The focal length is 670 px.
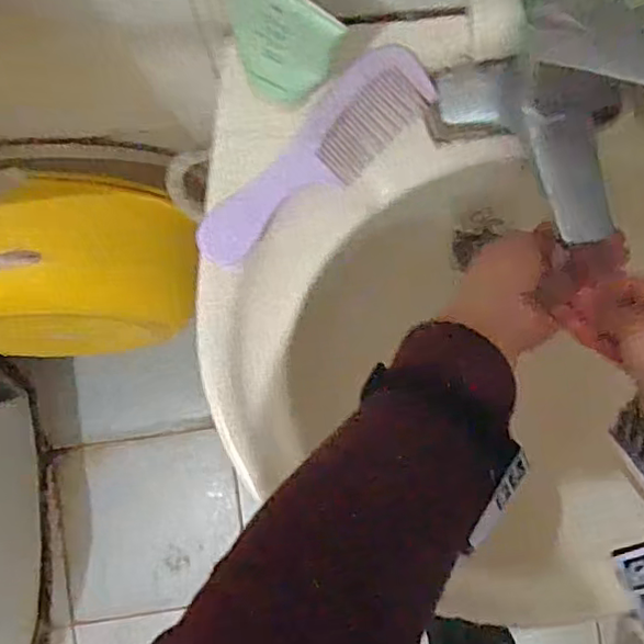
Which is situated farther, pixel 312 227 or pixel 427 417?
pixel 312 227

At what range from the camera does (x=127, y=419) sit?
122.8 centimetres

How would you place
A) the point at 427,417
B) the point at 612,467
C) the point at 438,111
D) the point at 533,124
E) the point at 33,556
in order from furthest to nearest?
the point at 33,556 → the point at 612,467 → the point at 438,111 → the point at 533,124 → the point at 427,417

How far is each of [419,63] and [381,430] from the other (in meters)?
0.26

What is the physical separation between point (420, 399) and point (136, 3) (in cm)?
27.7

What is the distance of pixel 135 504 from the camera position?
4.085ft

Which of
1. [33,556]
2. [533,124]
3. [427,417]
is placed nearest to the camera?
[427,417]

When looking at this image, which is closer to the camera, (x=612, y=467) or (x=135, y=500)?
(x=612, y=467)

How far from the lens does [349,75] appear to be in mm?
443

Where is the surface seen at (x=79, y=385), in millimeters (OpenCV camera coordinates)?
(-409, 109, 1158)

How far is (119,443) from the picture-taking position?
1.22m

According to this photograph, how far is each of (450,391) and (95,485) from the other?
0.99 metres

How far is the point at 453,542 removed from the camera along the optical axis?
346mm

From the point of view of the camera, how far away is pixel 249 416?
447 mm

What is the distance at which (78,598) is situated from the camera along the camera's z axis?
1180 millimetres

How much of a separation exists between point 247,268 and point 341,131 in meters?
0.11

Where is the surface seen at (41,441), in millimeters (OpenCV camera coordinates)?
(-479, 206, 1170)

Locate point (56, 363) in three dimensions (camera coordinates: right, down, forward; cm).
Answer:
(-44.5, 7.1, 115.5)

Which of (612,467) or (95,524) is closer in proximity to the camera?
(612,467)

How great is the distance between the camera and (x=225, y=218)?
43.7 cm

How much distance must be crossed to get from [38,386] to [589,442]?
933mm

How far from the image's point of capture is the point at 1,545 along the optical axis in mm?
1110

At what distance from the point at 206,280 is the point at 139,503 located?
0.93m
